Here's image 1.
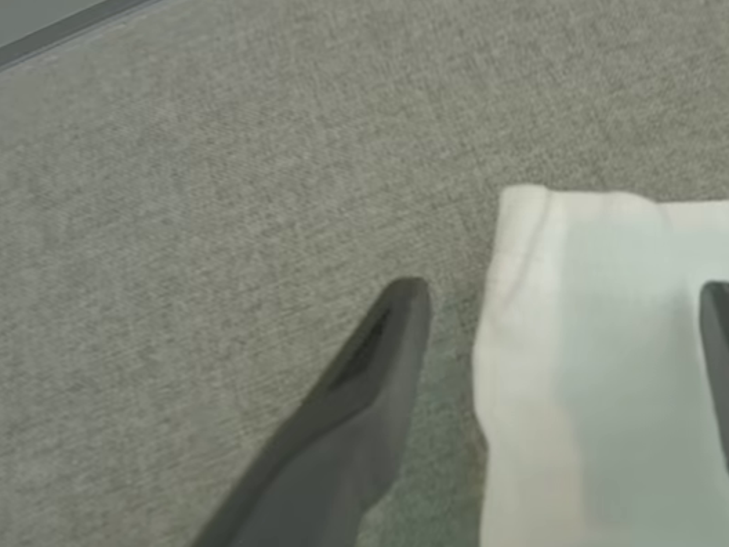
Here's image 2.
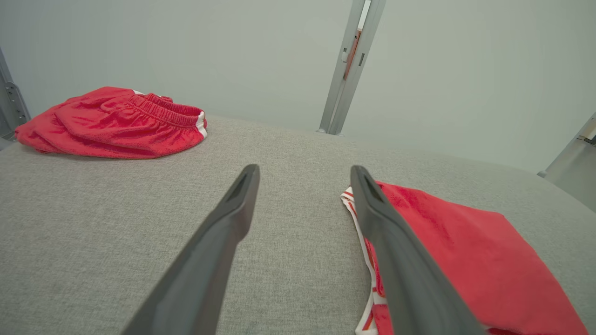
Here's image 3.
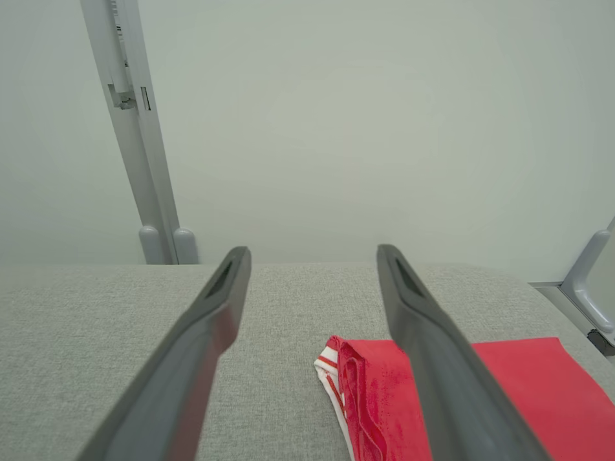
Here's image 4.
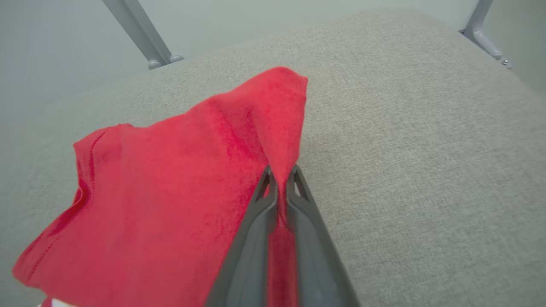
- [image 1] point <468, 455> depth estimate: 121 millimeters
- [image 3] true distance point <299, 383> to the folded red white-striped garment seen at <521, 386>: 158 millimeters
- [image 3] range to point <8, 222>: 603 millimeters
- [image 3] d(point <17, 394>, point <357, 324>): 267 millimeters
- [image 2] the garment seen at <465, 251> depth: 207 millimeters
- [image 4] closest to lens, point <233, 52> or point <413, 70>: Point <413, 70>
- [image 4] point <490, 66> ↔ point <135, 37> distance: 709 millimeters
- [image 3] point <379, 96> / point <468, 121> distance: 172 millimeters
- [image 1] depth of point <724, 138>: 118 millimeters
